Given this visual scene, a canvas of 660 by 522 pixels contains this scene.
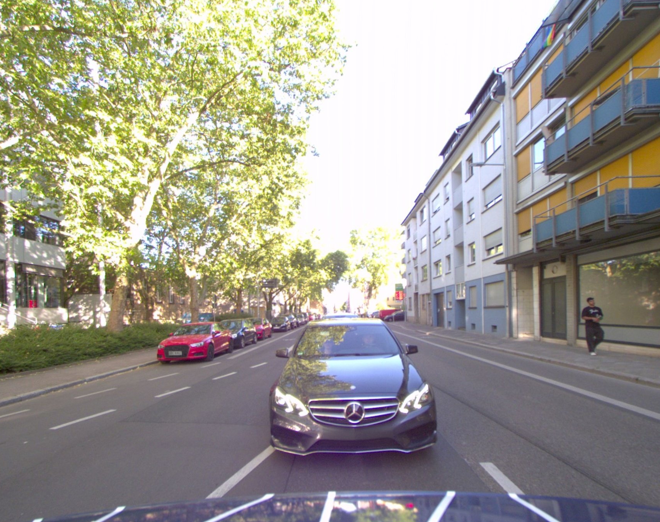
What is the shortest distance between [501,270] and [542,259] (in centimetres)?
365

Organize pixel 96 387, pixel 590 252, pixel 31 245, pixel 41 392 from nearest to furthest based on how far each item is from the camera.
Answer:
1. pixel 41 392
2. pixel 96 387
3. pixel 590 252
4. pixel 31 245

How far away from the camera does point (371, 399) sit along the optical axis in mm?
3345

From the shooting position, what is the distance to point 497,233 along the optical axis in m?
19.5

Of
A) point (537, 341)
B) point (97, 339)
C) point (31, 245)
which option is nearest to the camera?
point (97, 339)

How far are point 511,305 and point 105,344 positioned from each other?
59.2ft

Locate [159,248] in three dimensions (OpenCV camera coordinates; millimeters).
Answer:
(-19426, -1156, 40923)

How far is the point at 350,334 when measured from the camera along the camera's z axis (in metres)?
5.17

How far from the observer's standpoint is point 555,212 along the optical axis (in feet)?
38.8

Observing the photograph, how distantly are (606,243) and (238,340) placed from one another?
48.9 feet

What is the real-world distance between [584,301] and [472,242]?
34.3 ft

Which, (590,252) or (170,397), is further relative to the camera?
(590,252)

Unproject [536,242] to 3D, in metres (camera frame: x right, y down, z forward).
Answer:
(7.43, -0.57, 12.86)

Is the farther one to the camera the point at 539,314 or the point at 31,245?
the point at 31,245

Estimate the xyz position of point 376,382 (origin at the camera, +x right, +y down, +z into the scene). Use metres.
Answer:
(0.53, 1.38, 3.80)

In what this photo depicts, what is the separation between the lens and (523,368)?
989 centimetres

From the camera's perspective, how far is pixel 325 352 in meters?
5.45

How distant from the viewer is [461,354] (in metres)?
13.1

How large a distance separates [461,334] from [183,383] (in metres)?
17.7

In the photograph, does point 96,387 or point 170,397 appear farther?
point 96,387

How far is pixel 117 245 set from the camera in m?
13.4

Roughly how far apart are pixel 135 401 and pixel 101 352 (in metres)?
7.10

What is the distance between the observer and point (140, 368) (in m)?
11.5
